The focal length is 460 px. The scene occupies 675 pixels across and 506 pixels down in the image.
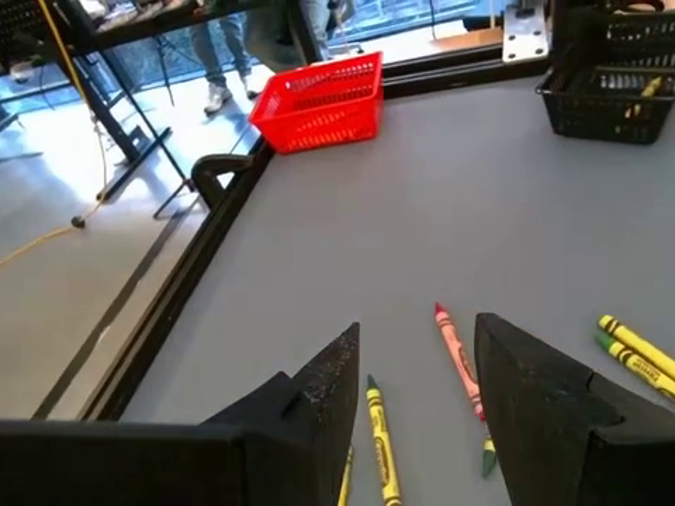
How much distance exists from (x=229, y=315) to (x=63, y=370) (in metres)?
1.619

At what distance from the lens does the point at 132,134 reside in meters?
2.881

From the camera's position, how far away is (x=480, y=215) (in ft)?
1.245

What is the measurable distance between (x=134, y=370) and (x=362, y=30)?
9.683 feet

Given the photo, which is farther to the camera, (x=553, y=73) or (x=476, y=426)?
(x=553, y=73)

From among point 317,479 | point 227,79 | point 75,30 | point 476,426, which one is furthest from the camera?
point 227,79

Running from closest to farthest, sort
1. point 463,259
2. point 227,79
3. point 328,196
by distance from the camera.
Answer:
point 463,259 → point 328,196 → point 227,79

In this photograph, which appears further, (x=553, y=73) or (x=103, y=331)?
(x=103, y=331)

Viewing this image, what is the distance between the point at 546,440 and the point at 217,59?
133.31 inches

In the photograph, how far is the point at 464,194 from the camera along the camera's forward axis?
0.405 meters

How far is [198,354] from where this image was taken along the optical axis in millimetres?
367

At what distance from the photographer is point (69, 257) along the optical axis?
2.264 m

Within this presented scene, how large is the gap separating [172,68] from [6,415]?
8.827 ft

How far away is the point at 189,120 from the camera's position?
304.8 cm

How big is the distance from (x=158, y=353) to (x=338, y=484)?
1.099 feet

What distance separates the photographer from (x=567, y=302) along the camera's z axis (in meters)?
0.294

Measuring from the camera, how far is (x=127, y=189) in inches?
103.68

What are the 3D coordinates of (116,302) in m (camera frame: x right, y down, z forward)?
(-0.883, 0.200, 1.871)

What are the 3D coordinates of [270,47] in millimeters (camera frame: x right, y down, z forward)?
(-329, -1028, 2298)

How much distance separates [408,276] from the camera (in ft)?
1.168

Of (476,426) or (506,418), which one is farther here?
(476,426)

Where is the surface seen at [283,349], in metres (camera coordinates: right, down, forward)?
(-0.040, 0.072, 0.343)

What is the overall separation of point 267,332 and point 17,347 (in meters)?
1.960
